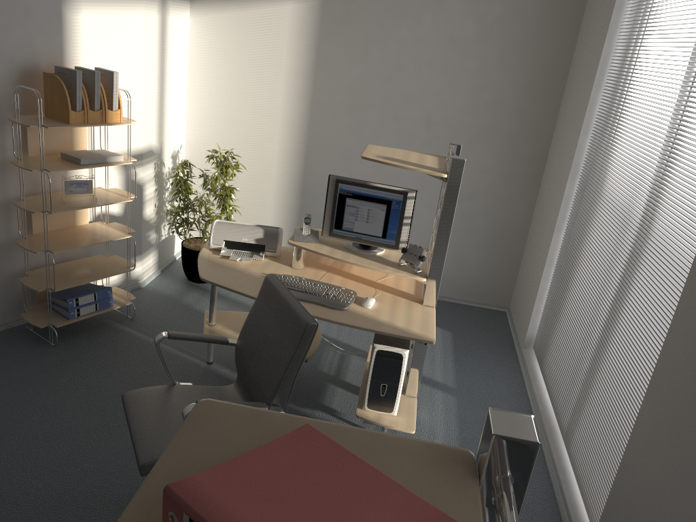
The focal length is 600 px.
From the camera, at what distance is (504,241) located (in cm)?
509

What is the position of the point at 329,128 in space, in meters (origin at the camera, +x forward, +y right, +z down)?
(4.97, -0.15, -1.09)

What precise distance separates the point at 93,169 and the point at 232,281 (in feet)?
5.11

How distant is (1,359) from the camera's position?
359cm

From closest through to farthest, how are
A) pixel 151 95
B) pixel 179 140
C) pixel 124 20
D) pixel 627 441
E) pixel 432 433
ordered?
pixel 627 441 → pixel 432 433 → pixel 124 20 → pixel 151 95 → pixel 179 140

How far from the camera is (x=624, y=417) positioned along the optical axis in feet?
8.75

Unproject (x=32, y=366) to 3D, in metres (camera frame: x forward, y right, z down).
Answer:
(3.57, -1.87, 0.63)

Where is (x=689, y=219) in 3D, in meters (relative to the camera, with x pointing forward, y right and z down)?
(2.37, 1.34, -0.16)

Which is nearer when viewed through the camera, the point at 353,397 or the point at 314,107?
the point at 353,397

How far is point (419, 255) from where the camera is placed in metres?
3.33

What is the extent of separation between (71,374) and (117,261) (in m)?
0.95

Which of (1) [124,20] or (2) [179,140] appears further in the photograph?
(2) [179,140]

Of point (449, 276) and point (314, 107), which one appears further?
point (449, 276)

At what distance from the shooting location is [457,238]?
202 inches

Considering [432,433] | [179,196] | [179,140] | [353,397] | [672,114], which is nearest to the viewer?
[672,114]

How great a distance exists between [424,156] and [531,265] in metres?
1.72

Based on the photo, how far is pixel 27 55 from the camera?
3531 millimetres

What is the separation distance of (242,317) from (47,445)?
4.41 feet

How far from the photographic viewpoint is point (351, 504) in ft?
2.56

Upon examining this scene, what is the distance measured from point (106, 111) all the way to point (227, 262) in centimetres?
119

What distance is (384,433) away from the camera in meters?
1.01

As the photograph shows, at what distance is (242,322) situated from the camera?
3.84 m

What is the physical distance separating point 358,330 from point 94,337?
1.85m
